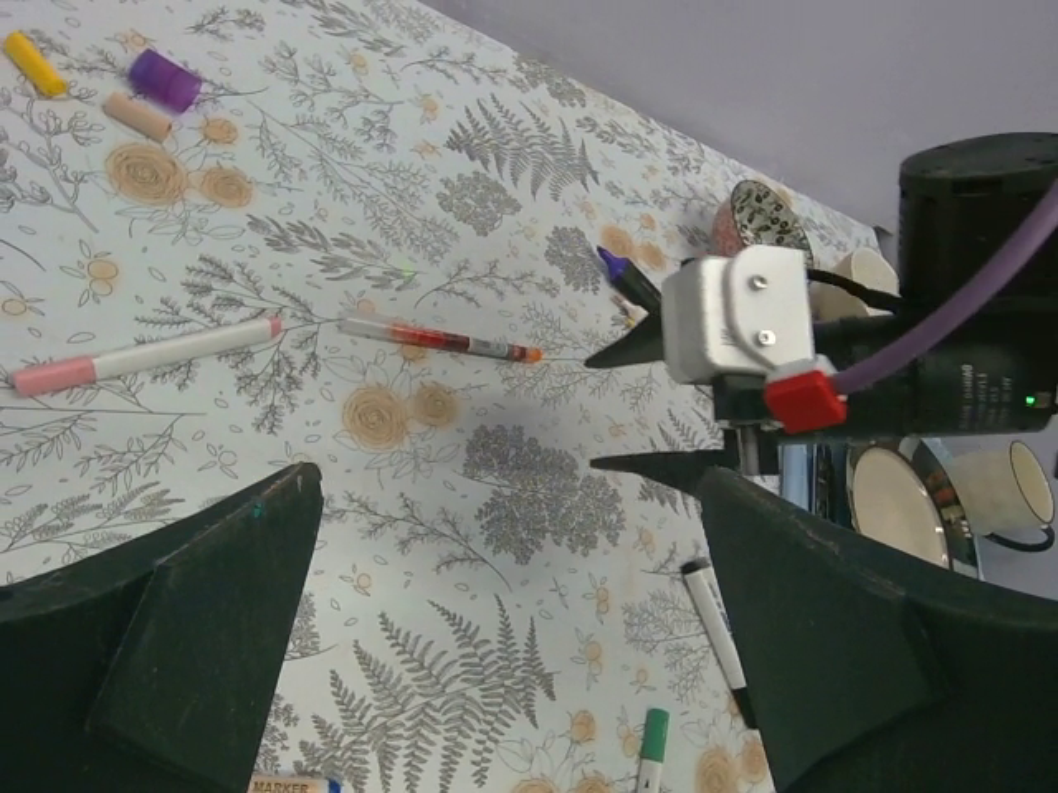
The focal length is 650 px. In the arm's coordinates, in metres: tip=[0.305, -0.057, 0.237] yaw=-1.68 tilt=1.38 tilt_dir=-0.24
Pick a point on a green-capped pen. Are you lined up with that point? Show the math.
Green-capped pen: pixel (655, 734)
Where the gripper would land, going straight down: (263, 607)
Error right in the image ≈ 0.246 m
Error up in the image ≈ -0.054 m
Image right, in the arm's axes = (cos(yaw), sin(yaw)) = (cos(-1.68), sin(-1.68)) = (-0.109, -0.994)
Image up, in the arm's axes = (-sin(yaw), cos(yaw)) = (0.994, -0.109)
Move = error right × image right + error up × image up = 0.246 × (-0.109, -0.994) + (-0.054) × (0.994, -0.109) = (-0.080, -0.239) m
Target = tip + move = (0.305, -0.057) + (-0.080, -0.239) = (0.225, -0.296) m
Length of the move = √((-0.080)² + (-0.239)²) = 0.252 m
Lined up (within 0.02 m)? 0.252 ≥ 0.02, so no
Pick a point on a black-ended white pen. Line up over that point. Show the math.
Black-ended white pen: pixel (703, 598)
Where the gripper would land, going straight down: (263, 607)
Error right in the image ≈ 0.298 m
Error up in the image ≈ 0.032 m
Image right, in the arm's axes = (cos(yaw), sin(yaw)) = (cos(-1.68), sin(-1.68)) = (-0.109, -0.994)
Image up, in the arm's axes = (-sin(yaw), cos(yaw)) = (0.994, -0.109)
Move = error right × image right + error up × image up = 0.298 × (-0.109, -0.994) + 0.032 × (0.994, -0.109) = (-0.001, -0.300) m
Target = tip + move = (0.305, -0.057) + (-0.001, -0.300) = (0.304, -0.357) m
Length of the move = √((-0.001)² + (-0.300)²) = 0.300 m
Lined up before moving (within 0.02 m)? 0.300 ≥ 0.02, so no
